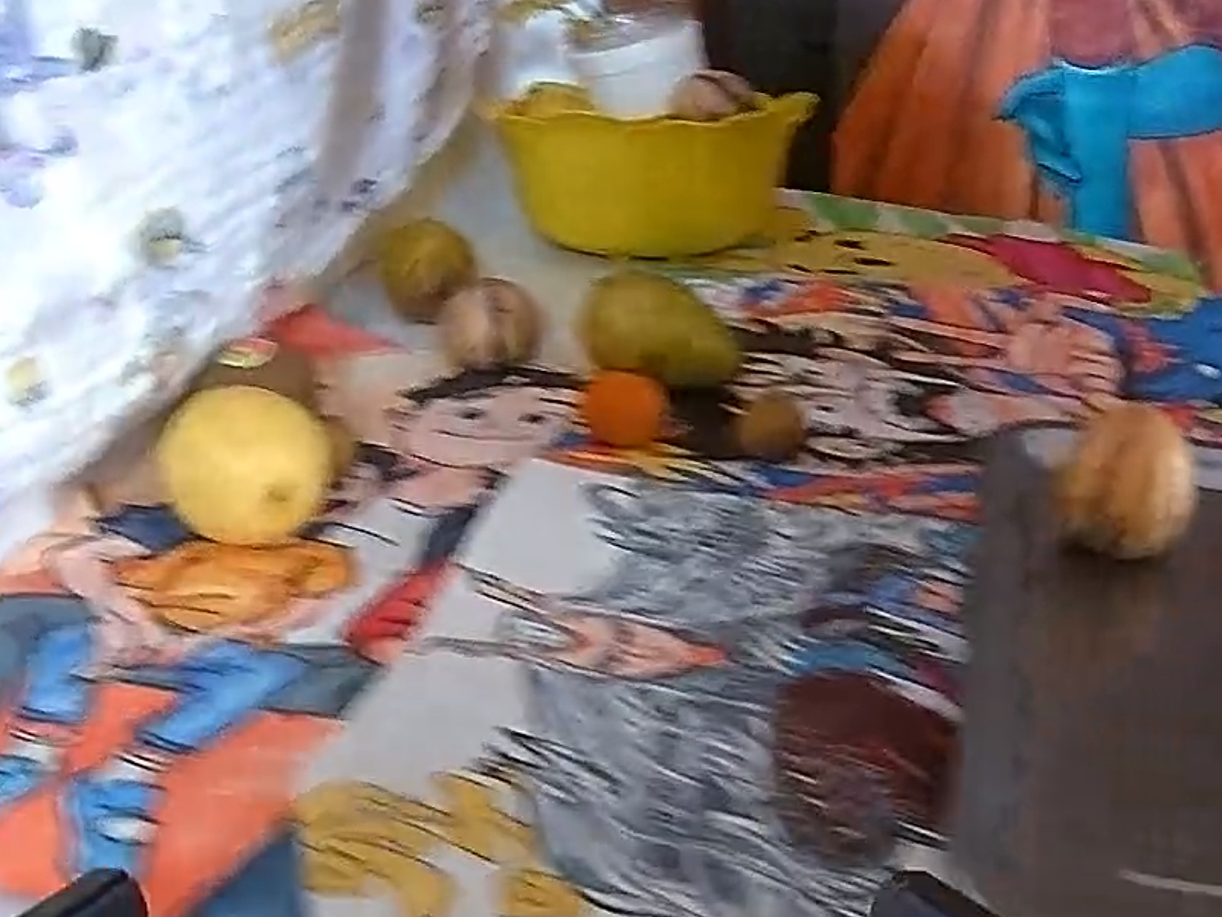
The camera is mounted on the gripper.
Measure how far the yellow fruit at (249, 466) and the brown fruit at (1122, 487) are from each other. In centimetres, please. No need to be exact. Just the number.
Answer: 29
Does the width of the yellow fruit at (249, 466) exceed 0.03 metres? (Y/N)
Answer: Y
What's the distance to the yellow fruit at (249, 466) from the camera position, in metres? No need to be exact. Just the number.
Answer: 0.36
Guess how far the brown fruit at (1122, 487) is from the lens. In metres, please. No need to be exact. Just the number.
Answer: 0.34
